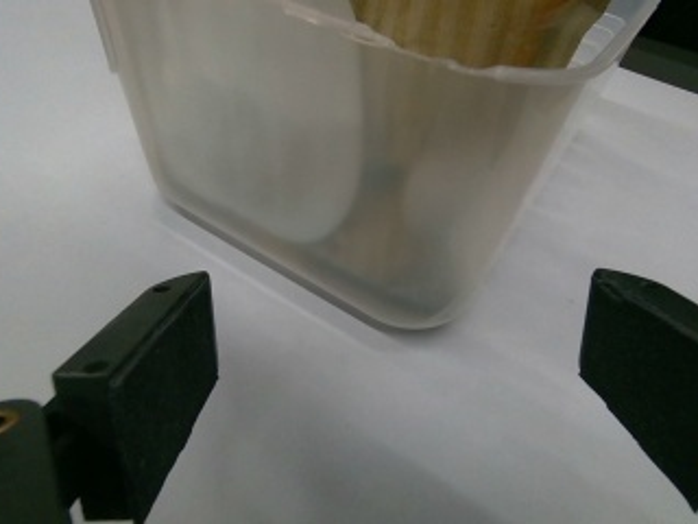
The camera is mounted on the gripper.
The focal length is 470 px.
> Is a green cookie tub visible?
No.
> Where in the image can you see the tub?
(356, 164)
